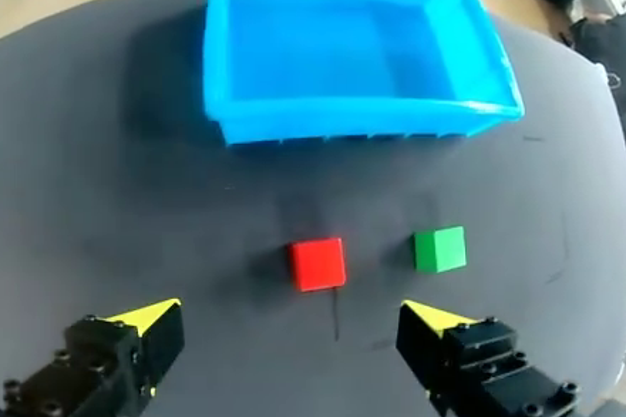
hey which is further back, the green cube at pixel (441, 246) or the blue plastic box
A: the blue plastic box
B: the green cube
A
How about the red cube at pixel (319, 264), does it exceed 0.013 m across?
A: Yes
B: No
A
